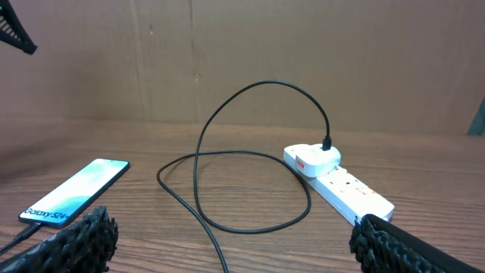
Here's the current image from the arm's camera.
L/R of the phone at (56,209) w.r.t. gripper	left
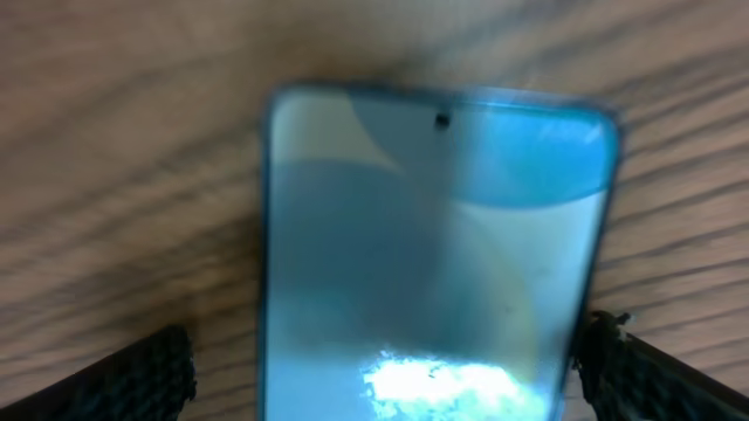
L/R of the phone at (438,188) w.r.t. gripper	right
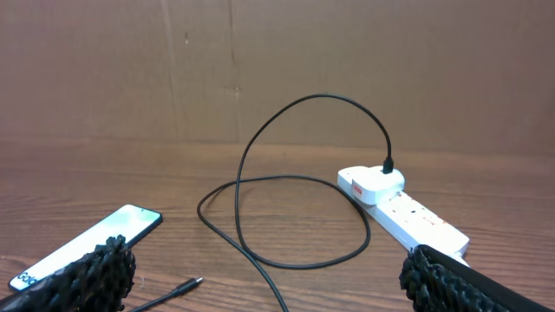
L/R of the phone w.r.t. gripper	left
